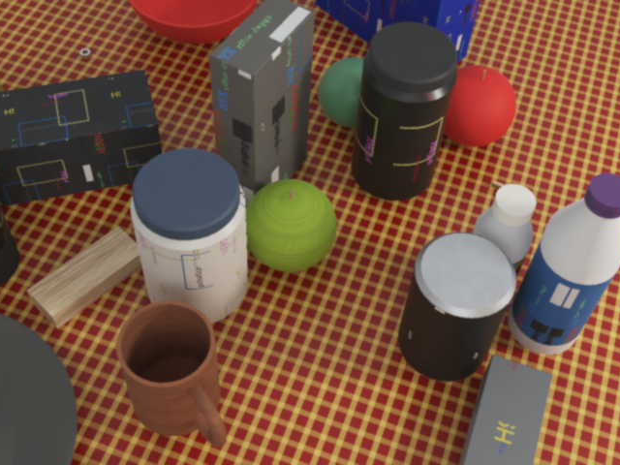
Q: Straight-line distance, the bottle at (572, 266) to the box at (61, 135)? No need to be exact. Spell it out.
A: Forty-three centimetres
Q: Pixel (320, 14) to the block at (86, 277), how far? No need to be exact. Spell it out.
A: Forty-one centimetres
Q: Q: distance between the jar at (402, 109) and pixel (17, 391)? No need to be exact. Spell it out.
A: Thirty-seven centimetres
Q: What is the distance between the camera and the jar at (402, 109)? No need to be exact. Spell it out.
A: Sixty-nine centimetres
Q: Distance of pixel (217, 205) from camera < 100 centimetres?
A: Yes
Q: Depth-wise, the box at (61, 135) or the bottle at (572, 266): which comes first?
A: The bottle
